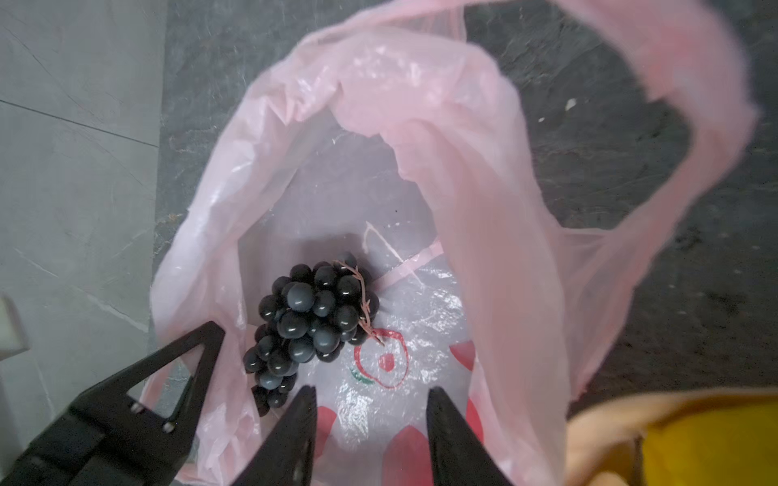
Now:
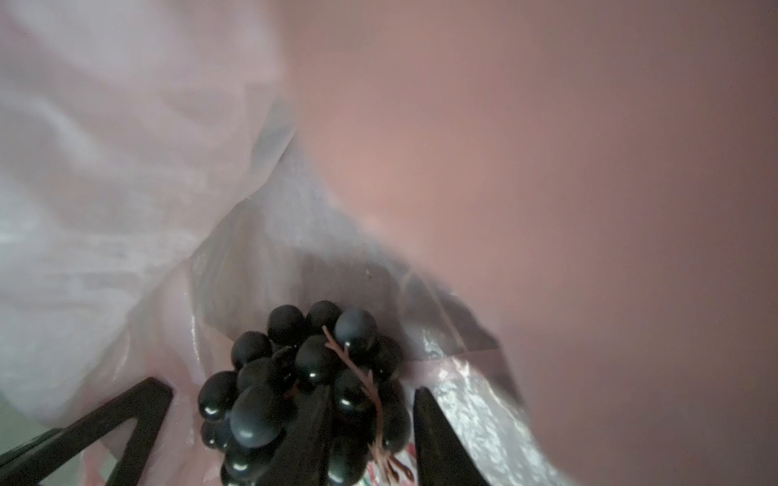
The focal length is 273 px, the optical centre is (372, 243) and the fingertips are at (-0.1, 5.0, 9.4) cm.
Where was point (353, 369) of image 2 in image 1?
[351, 271]
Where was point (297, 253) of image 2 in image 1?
[299, 241]
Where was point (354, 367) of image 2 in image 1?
[352, 270]
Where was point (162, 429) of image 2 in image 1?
[221, 350]
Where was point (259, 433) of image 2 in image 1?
[304, 302]
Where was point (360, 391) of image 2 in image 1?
[351, 286]
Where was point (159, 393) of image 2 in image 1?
[218, 330]
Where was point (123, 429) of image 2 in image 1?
[196, 351]
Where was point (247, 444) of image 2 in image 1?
[297, 309]
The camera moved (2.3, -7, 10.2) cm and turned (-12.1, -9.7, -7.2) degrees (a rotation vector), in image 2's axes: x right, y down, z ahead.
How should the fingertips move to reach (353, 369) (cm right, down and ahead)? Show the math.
Match in image 1: (351, 271)
Lens distortion: small
With the camera's turn undone = (351, 271) rotated by (12.1, 9.7, 7.2) degrees = (398, 213)
Shift in y = 213 − 369 = -156 px
Pixels from centre = 213 − 243 = -30 px
Depth = (focal length × move down − pixels from centre × move ahead) / shift = (273 × (-7) − (-30) × 10.2) / (-156) = (-1911 − (-306)) / (-156) = -1605 / (-156) = 10.3 cm
Right of the camera ≈ -0.7 cm
Down from the camera ≈ 4.5 cm
Offset = (right, down, depth) − fingertips = (-0.7, 4.5, 10.3) − (-0.1, 5.0, 9.4) = (-0.6, -0.5, 0.9) cm
Between the fingers? maybe
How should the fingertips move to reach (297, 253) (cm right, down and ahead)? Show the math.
Match in image 1: (299, 241)
Lens distortion: small
With the camera's turn undone = (299, 241) rotated by (12.1, 9.7, 7.2) degrees = (350, 177)
Shift in y = 177 − 253 = -76 px
Pixels from centre = 177 − 243 = -66 px
Depth = (focal length × move down − pixels from centre × move ahead) / shift = (273 × (-7) − (-66) × 10.2) / (-76) = (-1911 − (-673.2)) / (-76) = -1237.8 / (-76) = 16.3 cm
Right of the camera = (x − centre x) × depth / focal length = (297 − 372) × 16.3 / 273 = -4.5 cm
Down from the camera = (y − centre y) × depth / focal length = (253 − 243) × 16.3 / 273 = 0.6 cm
Offset = (right, down, depth) − fingertips = (-4.5, 0.6, 16.3) − (-0.1, 5.0, 9.4) = (-4.4, -4.4, 6.9) cm
Between the fingers? no
